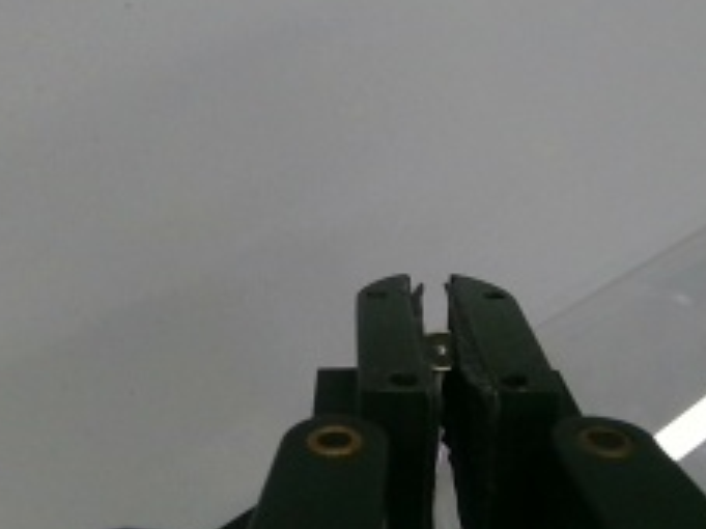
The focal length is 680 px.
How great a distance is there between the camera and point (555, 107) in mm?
191

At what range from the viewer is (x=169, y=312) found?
15.9cm

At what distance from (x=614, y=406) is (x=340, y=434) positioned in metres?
0.101

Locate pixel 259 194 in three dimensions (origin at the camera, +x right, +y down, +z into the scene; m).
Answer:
(-0.024, -0.018, 0.175)

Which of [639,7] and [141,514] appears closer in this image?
[141,514]

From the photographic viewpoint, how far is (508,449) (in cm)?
7.7

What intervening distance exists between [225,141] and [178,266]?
0.038 metres

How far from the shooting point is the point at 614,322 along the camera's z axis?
16.3 centimetres

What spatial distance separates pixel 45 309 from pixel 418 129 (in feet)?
0.346

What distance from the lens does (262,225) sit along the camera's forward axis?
0.171 metres

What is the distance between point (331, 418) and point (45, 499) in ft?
0.308

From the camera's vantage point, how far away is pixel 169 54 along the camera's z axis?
19.4 cm

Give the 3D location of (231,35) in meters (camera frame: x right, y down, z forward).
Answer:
(-0.035, -0.066, 0.198)

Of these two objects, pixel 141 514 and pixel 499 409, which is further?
pixel 141 514

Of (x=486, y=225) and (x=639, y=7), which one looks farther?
(x=639, y=7)

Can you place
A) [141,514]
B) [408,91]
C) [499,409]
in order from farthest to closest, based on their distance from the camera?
[408,91]
[141,514]
[499,409]

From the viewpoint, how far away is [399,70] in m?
0.195

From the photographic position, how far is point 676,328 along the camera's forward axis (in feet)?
0.535

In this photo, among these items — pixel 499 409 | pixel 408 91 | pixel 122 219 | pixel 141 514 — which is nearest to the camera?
pixel 499 409

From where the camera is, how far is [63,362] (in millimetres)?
153

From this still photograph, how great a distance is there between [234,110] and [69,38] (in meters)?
0.054

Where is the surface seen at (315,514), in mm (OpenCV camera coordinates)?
(-3, 23, 61)

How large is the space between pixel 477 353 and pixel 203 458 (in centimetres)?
8.2
